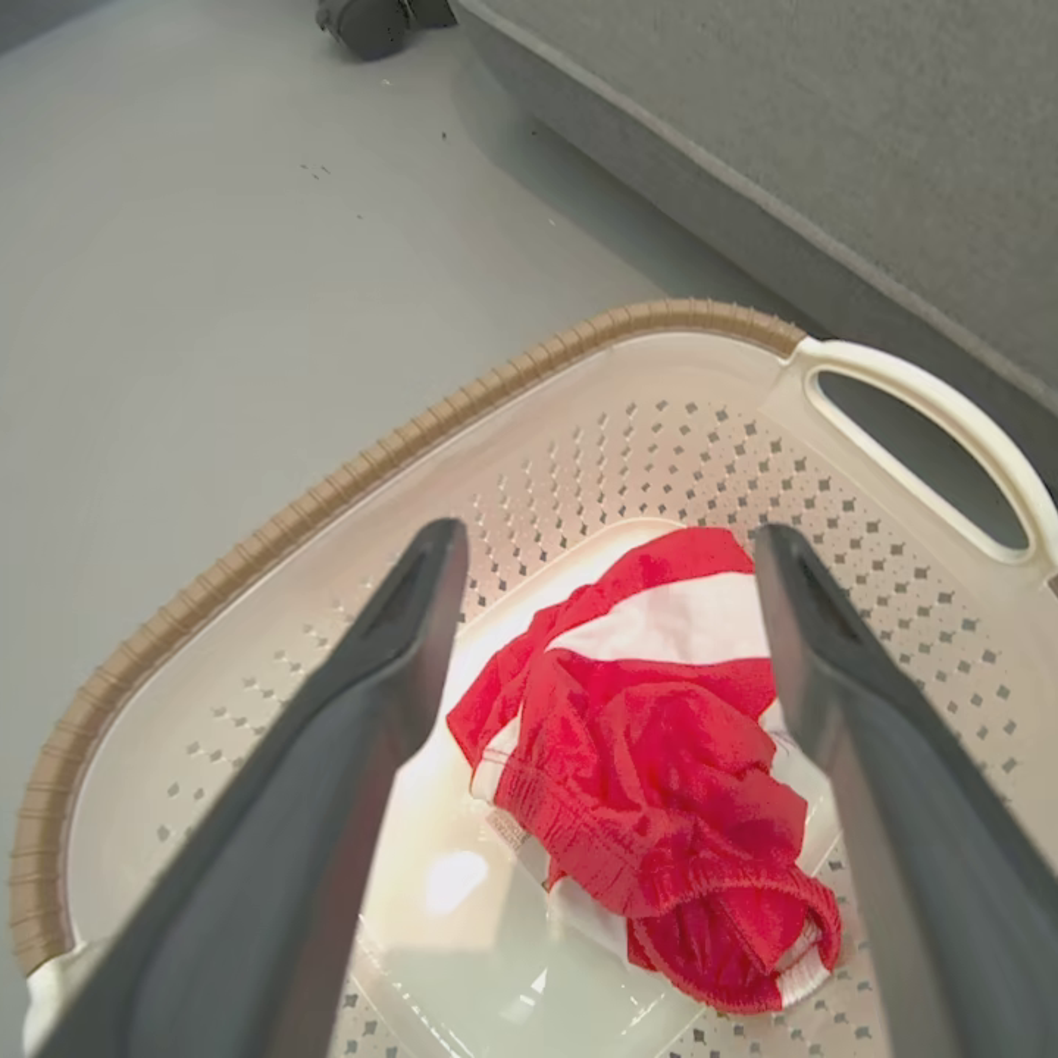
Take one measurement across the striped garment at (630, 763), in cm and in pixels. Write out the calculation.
Actual size: about 16.3 cm
Edge pixels: (586, 585), (688, 995)
Size in pixels = sqrt((688 - 586)^2 + (995 - 585)^2) = 422 px
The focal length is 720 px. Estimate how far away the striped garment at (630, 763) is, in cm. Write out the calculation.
Depth = focal length * actual size / size in pixels = 720 * 16.3 / 422 = 27.8 cm
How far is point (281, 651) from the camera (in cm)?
24.6
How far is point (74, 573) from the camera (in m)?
0.357
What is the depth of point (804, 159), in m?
0.305
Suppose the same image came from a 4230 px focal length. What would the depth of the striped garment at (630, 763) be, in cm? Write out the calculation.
Depth = focal length * actual size / size in pixels = 4230 * 16.3 / 422 = 163.4 cm
